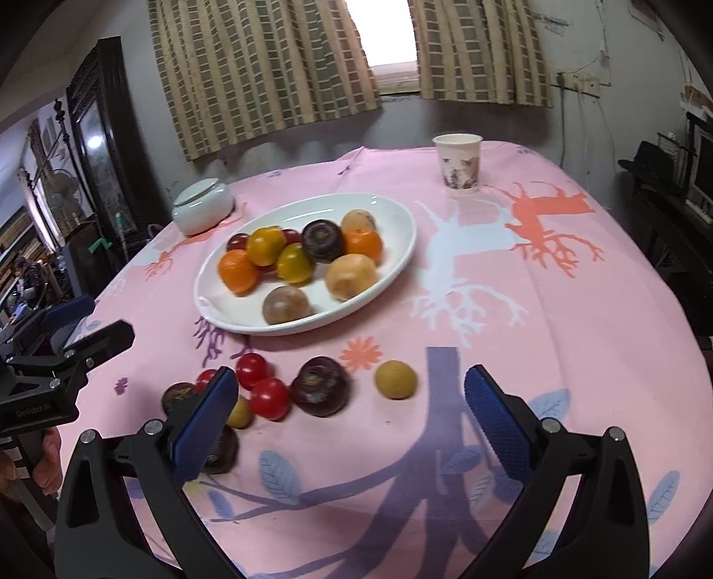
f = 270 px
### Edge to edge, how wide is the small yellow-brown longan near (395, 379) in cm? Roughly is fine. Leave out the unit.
3

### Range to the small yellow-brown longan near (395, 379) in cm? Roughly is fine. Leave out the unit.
16

